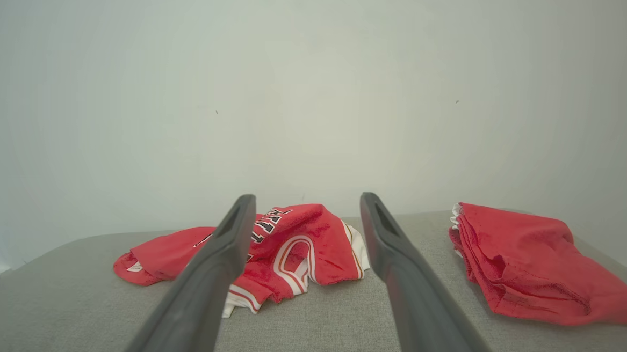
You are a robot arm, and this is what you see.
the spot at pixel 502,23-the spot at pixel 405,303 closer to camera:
the spot at pixel 405,303
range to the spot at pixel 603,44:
52.0 cm
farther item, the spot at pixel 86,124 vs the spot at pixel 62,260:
the spot at pixel 86,124
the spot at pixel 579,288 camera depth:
23.8 cm
